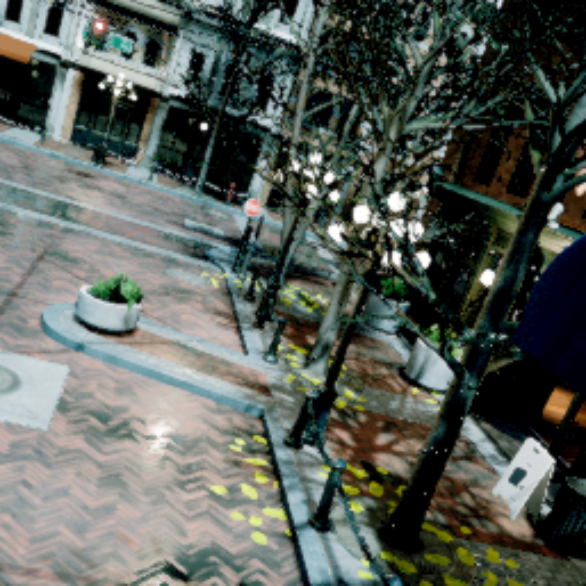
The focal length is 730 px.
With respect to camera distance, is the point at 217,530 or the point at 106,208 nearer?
the point at 217,530

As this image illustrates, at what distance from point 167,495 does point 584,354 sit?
4.82 m

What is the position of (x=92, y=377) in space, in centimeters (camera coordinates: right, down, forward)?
(-289, 125, 1050)

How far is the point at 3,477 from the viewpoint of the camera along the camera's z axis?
7.41 meters

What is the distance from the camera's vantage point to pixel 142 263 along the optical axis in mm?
17800

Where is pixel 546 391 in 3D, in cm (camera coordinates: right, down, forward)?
(505, 199, 1434)

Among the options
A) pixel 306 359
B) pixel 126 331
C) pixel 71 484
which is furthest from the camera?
pixel 306 359

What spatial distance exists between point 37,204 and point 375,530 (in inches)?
593

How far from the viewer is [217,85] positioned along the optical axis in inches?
1332

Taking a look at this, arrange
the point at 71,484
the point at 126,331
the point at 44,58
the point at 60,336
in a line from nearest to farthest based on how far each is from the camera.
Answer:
the point at 71,484, the point at 60,336, the point at 126,331, the point at 44,58

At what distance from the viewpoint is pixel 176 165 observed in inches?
1337

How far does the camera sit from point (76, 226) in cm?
1915

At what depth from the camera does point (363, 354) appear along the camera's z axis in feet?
52.4

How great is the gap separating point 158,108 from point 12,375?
25646 millimetres

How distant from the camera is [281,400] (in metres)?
11.6

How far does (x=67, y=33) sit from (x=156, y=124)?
5.11 meters

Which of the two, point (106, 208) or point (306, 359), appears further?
point (106, 208)

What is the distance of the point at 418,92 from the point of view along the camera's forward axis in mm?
12473

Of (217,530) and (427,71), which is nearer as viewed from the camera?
(217,530)

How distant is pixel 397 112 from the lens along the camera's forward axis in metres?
11.8

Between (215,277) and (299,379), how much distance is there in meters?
6.67

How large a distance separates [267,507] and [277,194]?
28.3 m

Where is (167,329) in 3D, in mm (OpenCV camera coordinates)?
(-2250, 696, 13156)
